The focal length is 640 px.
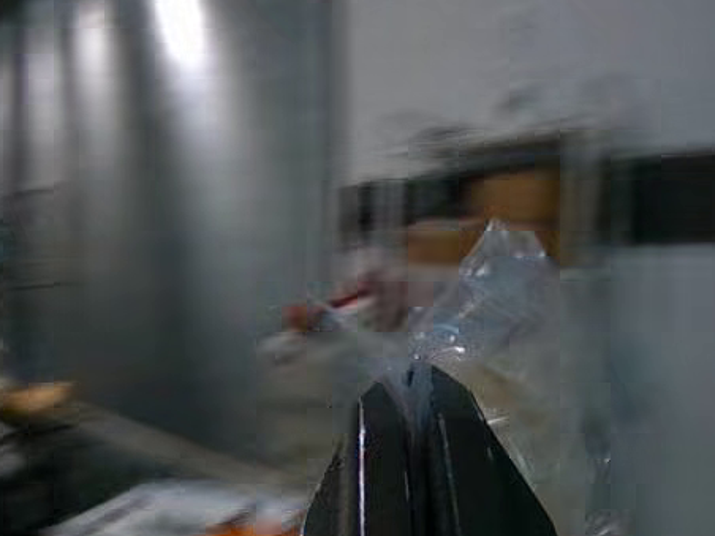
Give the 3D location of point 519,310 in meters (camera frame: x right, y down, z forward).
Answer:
(0.034, 0.009, 0.134)

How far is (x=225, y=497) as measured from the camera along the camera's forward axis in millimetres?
892

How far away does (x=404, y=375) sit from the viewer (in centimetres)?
10.8

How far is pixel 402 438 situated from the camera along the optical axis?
8.4cm

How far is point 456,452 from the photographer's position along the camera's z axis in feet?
0.257

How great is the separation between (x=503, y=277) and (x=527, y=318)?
1.1 cm

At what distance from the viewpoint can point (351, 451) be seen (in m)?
0.080

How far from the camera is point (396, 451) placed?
0.080m

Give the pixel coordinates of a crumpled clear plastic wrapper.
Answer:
(524,329)

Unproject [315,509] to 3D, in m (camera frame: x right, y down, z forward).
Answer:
(-0.005, 0.030, 0.078)

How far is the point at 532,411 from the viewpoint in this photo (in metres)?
0.125

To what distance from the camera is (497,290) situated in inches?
5.37
